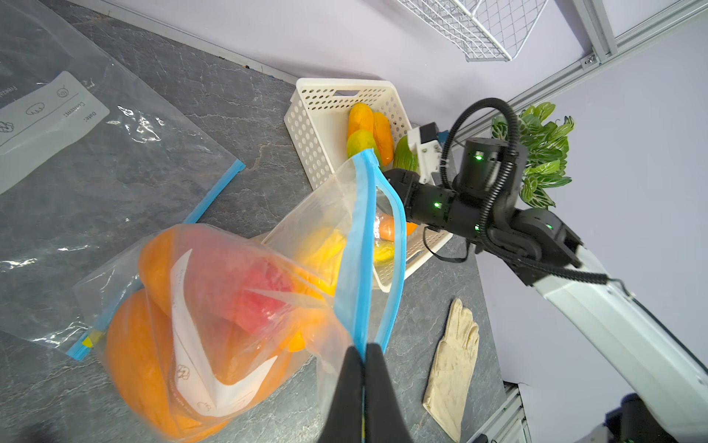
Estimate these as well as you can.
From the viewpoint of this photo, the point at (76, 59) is 11.4 in away.
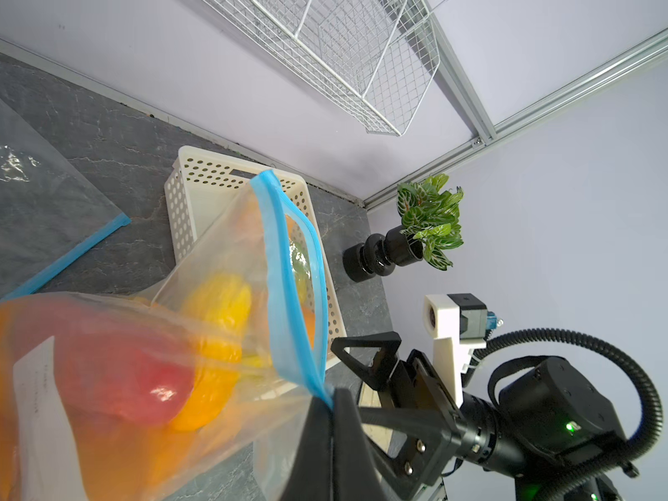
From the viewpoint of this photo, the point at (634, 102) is 24.2 in away.
